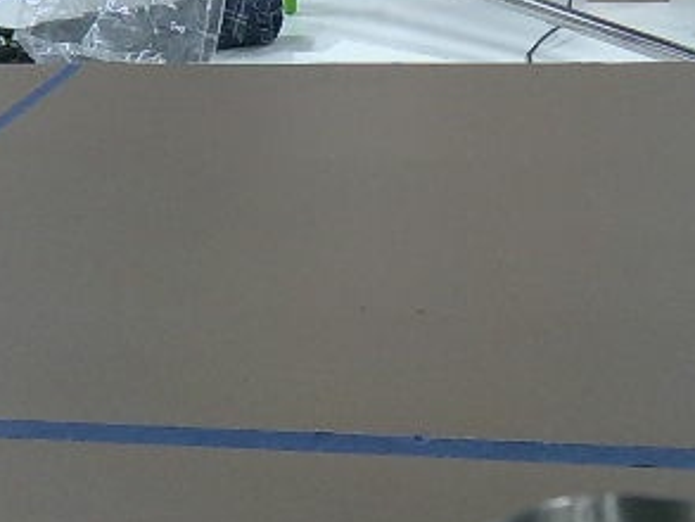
Is the surface at (639, 271) nearer to the camera than the surface at (423, 167), or the other way round?

the surface at (639, 271)

Assess if the surface at (193, 221) is at a larger distance from the camera than the surface at (544, 416).

yes

Find the distance between the surface at (186, 266) and the camera. Answer in millimetres.

roughly 447 mm

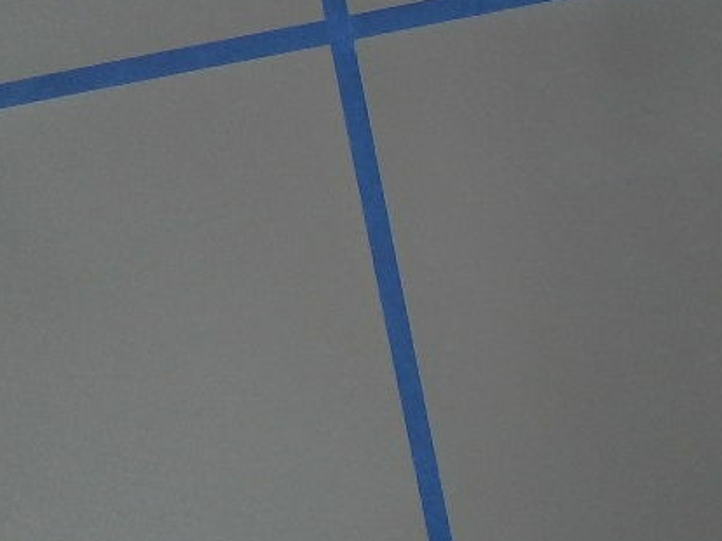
Find the distance between the surface at (74, 37) and the camera. Answer in millimetres.

roughly 339 mm

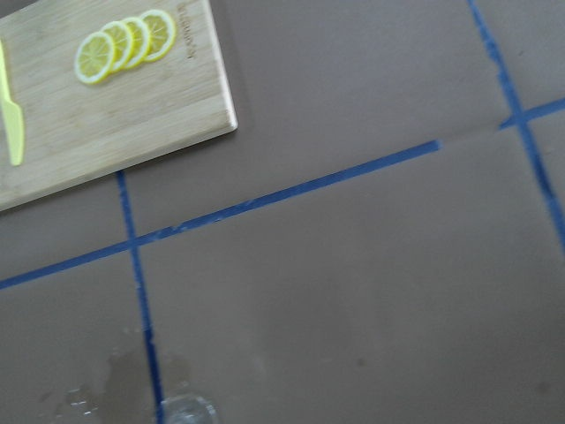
Find the distance between the surface at (269, 243) and the camera. Answer in millimetres.

roughly 405 mm

